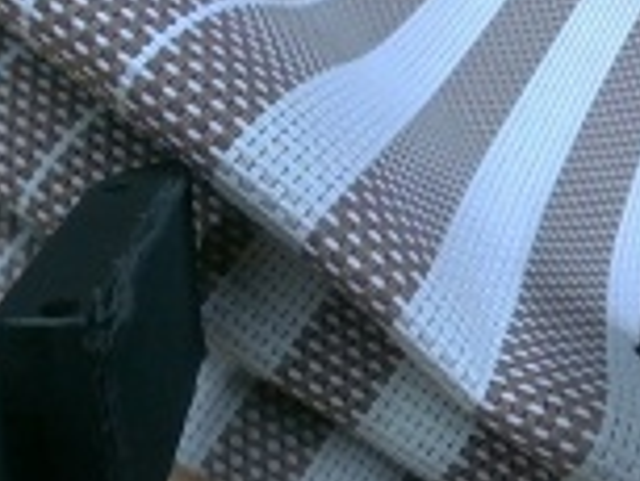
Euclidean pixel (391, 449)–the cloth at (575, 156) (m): 0.07
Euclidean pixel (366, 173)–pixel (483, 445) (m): 0.03
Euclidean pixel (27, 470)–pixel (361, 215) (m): 0.04
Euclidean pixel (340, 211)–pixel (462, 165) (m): 0.05
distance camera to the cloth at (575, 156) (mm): 157
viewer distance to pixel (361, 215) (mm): 98
